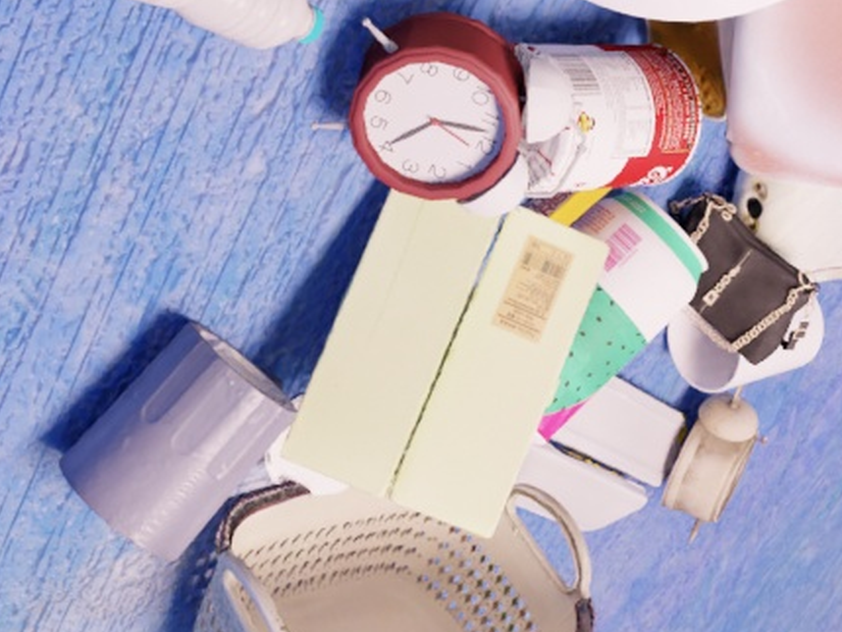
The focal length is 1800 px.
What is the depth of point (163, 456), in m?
0.960
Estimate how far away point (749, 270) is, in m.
1.200
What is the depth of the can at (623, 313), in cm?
115.8
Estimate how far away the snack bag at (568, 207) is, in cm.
113.4
